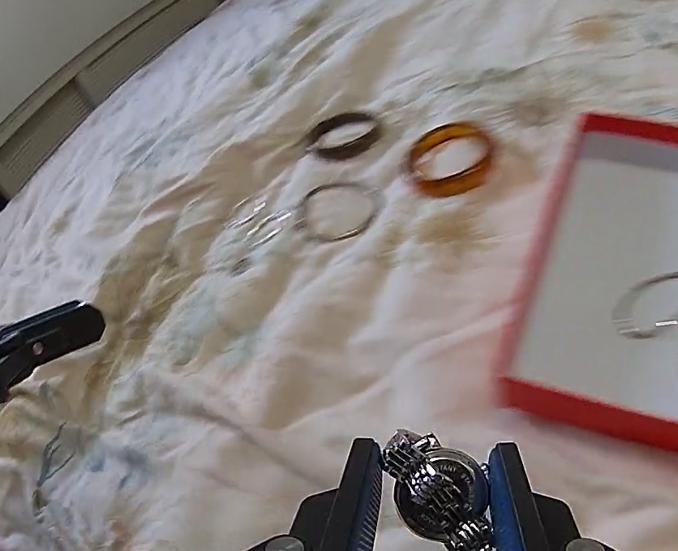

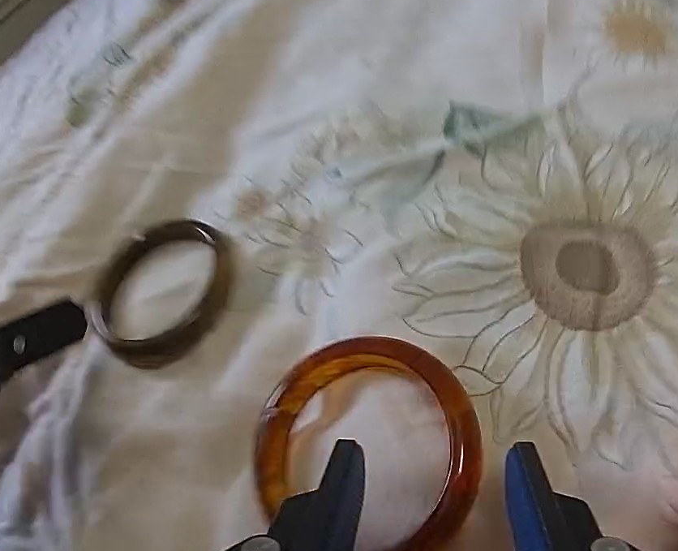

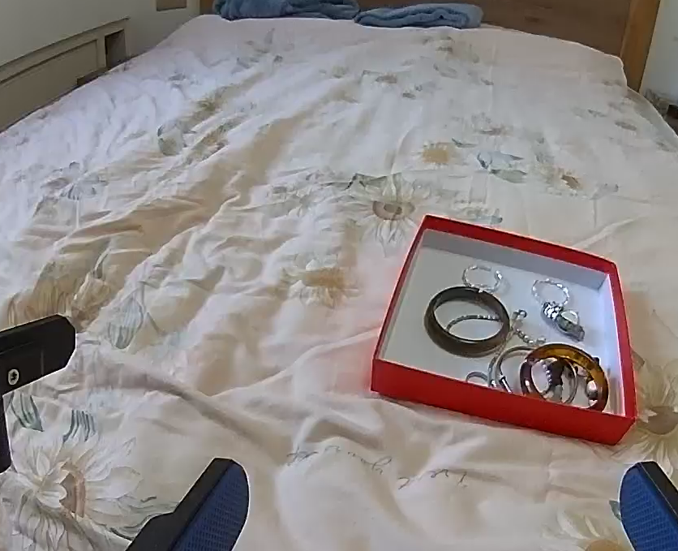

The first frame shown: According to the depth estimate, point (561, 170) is 0.27 metres from the camera.
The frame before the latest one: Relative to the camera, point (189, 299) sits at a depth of 0.22 metres.
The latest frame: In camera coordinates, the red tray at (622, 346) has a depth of 0.38 metres.
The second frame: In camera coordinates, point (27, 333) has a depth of 0.16 metres.
